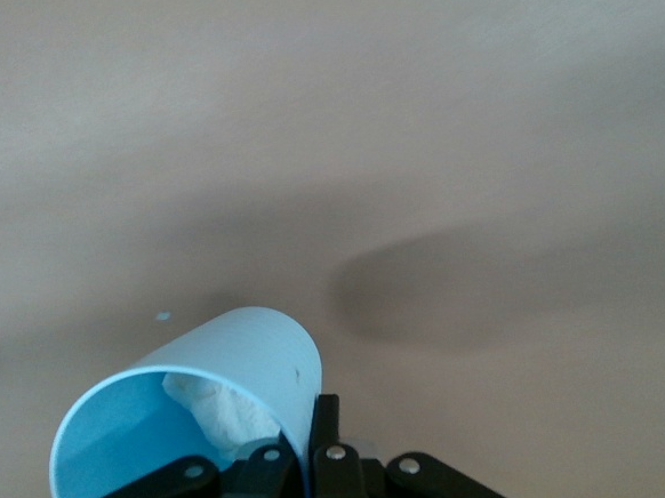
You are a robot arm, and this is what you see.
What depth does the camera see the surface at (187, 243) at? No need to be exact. About 11 in
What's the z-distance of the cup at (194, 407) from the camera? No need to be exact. About 7 in
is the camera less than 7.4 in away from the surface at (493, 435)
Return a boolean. False
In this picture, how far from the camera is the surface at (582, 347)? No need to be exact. About 10 in
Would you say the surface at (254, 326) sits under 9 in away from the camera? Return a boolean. True
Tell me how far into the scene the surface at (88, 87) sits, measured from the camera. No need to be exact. About 10 in
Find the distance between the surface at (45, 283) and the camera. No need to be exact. About 12 in
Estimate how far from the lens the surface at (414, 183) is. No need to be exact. About 10 in
